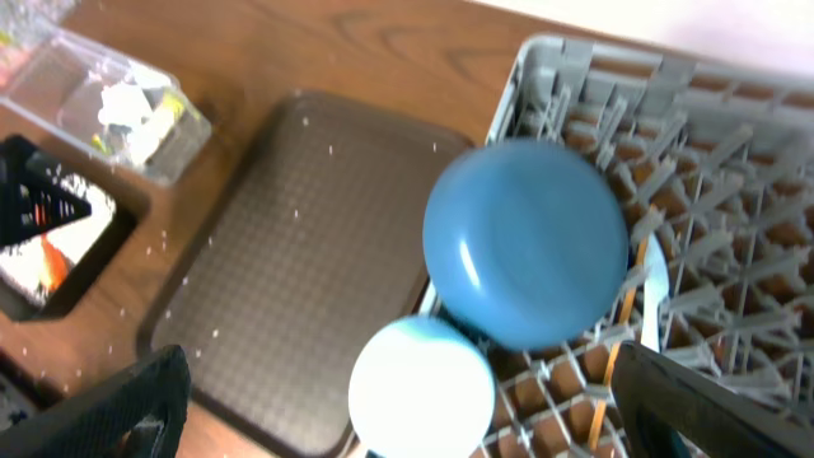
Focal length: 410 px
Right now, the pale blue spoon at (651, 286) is 390 mm from the gripper tips.
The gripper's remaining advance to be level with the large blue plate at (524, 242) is 237 mm.
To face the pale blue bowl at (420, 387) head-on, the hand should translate 12 mm right and 162 mm down.
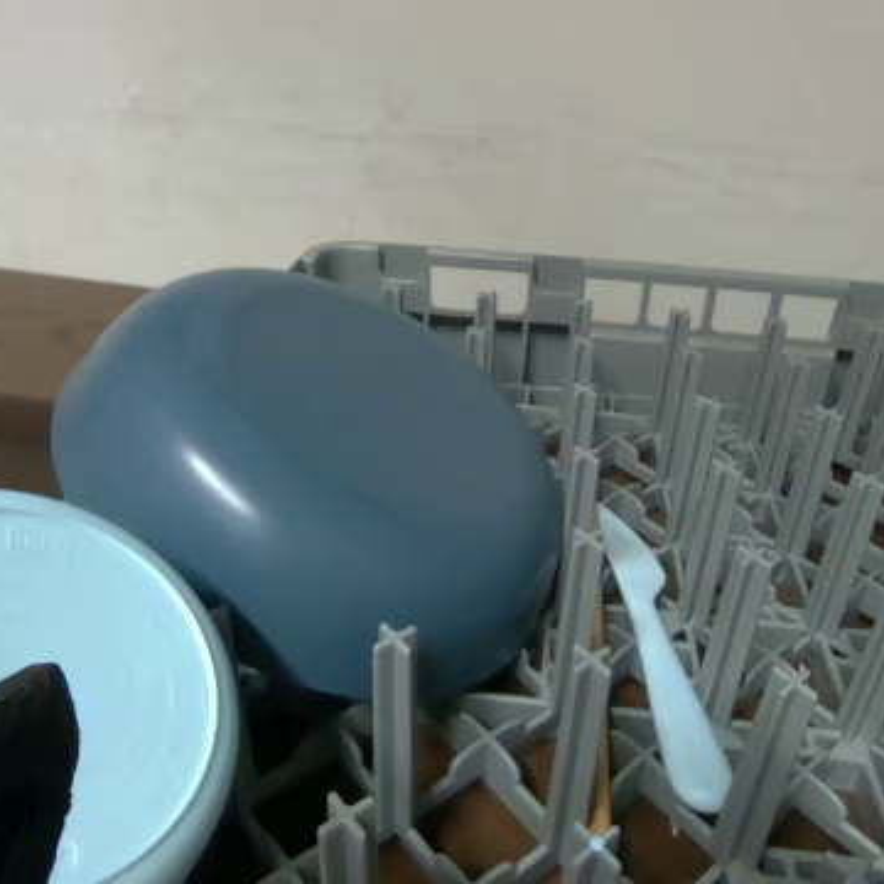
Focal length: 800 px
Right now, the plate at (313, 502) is 157 mm from the gripper tips.
